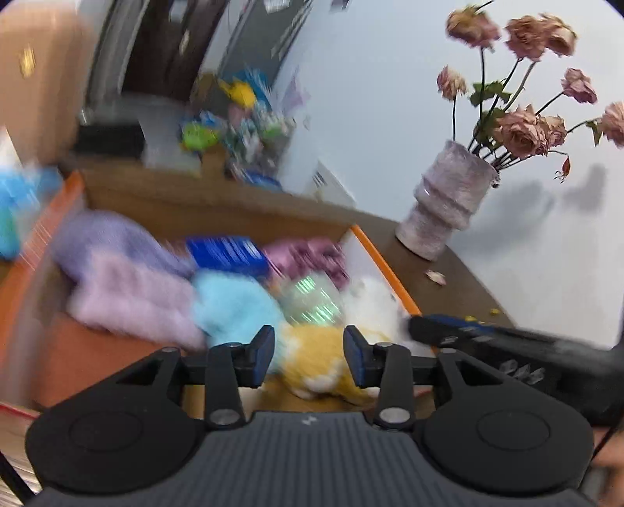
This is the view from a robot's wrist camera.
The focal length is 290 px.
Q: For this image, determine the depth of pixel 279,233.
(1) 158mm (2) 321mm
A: (2) 321mm
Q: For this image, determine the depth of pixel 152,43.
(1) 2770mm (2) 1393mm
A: (1) 2770mm
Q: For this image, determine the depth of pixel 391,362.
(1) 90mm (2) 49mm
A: (1) 90mm
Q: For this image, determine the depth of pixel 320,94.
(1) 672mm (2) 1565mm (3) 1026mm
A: (2) 1565mm
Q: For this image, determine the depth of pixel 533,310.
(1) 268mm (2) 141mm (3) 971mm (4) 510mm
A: (4) 510mm
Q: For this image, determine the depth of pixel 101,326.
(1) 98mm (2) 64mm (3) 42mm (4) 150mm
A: (4) 150mm
